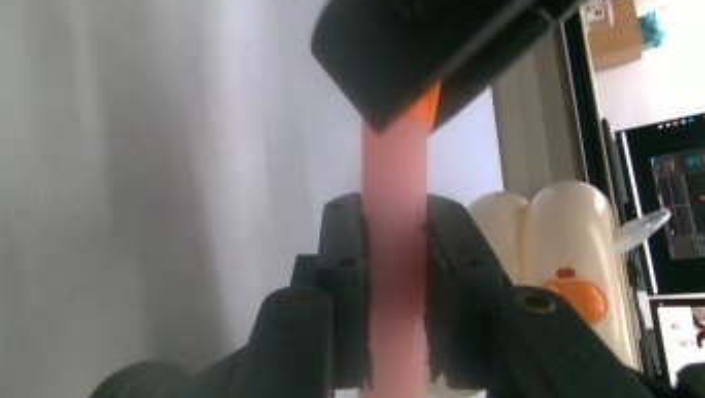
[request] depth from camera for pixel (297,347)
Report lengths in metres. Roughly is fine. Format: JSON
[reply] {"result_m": 0.06}
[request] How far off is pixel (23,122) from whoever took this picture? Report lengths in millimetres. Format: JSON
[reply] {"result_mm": 96}
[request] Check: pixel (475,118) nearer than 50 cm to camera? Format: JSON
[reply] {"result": true}
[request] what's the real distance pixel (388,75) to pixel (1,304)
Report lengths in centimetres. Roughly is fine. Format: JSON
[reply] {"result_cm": 9}
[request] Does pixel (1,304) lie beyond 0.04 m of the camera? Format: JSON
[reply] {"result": true}
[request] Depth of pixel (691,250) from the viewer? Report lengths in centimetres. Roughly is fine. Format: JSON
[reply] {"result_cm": 149}
